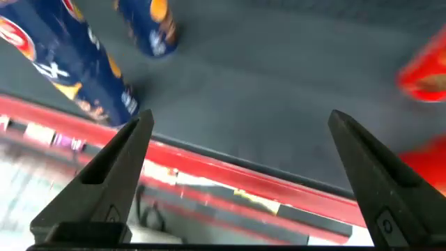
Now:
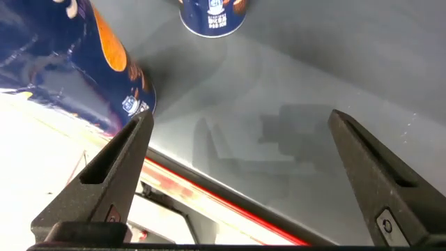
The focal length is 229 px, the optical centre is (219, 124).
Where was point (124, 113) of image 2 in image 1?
[122, 105]
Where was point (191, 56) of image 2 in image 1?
[160, 76]
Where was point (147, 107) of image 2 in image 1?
[134, 104]
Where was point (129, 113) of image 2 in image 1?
[124, 105]
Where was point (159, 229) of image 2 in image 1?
out of view
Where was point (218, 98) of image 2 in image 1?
[178, 96]
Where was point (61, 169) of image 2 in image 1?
hidden
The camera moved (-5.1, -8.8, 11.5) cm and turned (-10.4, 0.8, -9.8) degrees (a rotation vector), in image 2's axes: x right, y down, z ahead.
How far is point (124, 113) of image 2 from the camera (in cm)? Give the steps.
In image 1: (122, 105)
Lens distortion: small
With the camera's turn undone = (122, 105) rotated by (10.4, -0.8, 9.8) degrees = (123, 44)
Disparity in y = 44 - 113 = -69 px
Pixels from centre = 44 - 124 = -80 px
Depth = (focal length · move down - pixels from centre · move ahead) / disparity = (229 · (-8.8) - (-80) · 11.5) / (-69) = (-2015.2 - (-920)) / (-69) = -1095.2 / (-69) = 15.9 cm
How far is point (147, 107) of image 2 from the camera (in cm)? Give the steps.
In image 1: (134, 104)
Lens distortion: small
With the camera's turn undone = (134, 104) rotated by (10.4, -0.8, 9.8) degrees = (135, 46)
Disparity in y = 46 - 107 = -61 px
Pixels from centre = 46 - 124 = -78 px
Depth = (focal length · move down - pixels from centre · move ahead) / disparity = (229 · (-8.8) - (-78) · 11.5) / (-61) = (-2015.2 - (-897)) / (-61) = -1118.2 / (-61) = 18.3 cm
